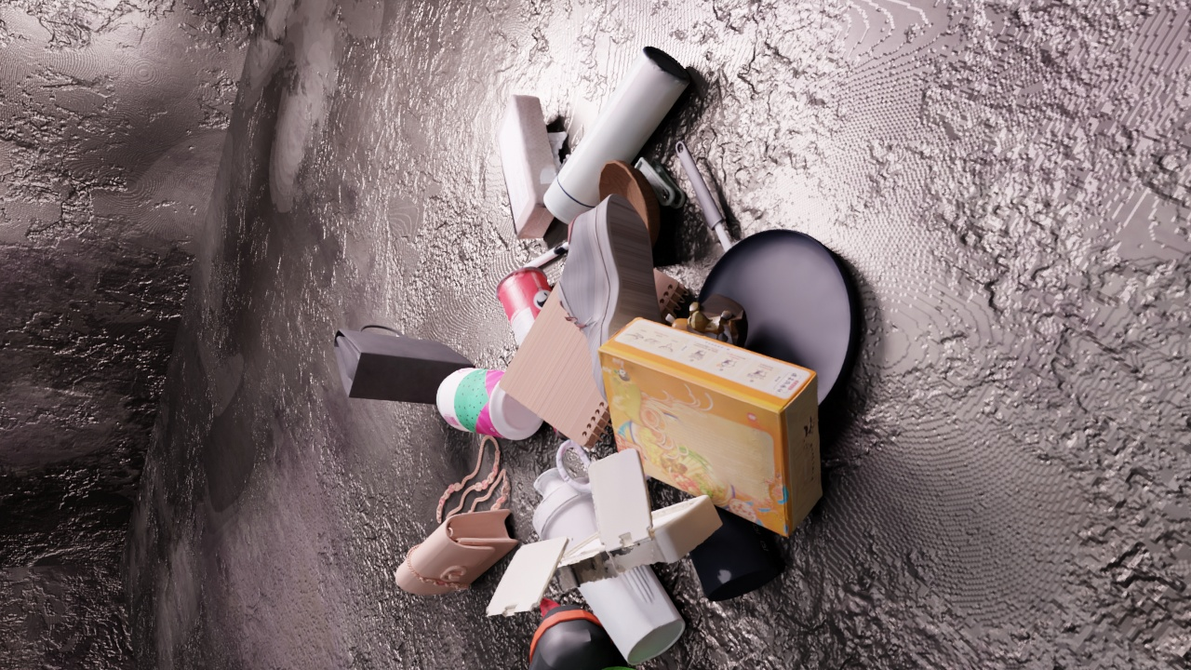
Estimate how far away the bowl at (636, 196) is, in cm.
98.3
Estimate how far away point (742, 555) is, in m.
0.789
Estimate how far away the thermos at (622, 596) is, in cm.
94.0
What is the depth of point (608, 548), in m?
0.692
